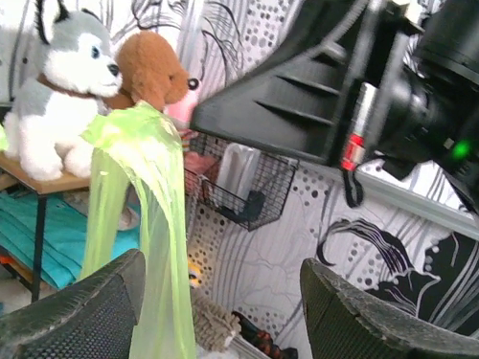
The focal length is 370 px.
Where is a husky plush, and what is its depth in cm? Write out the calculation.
Location: (57, 104)
Endpoints: (42, 180), (87, 11)
Size in pixels = √((87 − 42)² + (180 − 11)²) = 175 px
True size ≈ 24.1 cm
Distance from the camera = focal length × true size ÷ size in pixels = 370 × 24.1 ÷ 175 = 51.0 cm
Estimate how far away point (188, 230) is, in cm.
103.8
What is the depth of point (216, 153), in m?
0.889
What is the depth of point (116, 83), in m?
0.528
